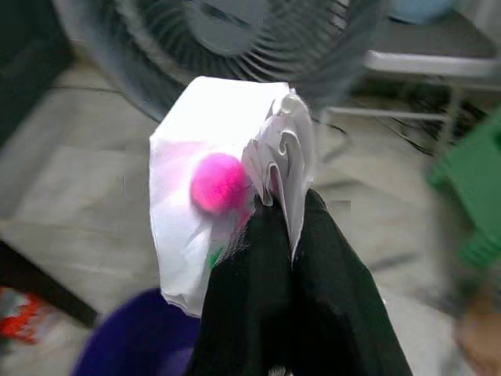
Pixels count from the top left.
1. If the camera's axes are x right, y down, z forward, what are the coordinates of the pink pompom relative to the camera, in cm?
[-1.0, 0.0, 10.7]
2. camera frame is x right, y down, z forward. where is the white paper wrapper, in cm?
[-0.8, -2.6, 12.1]
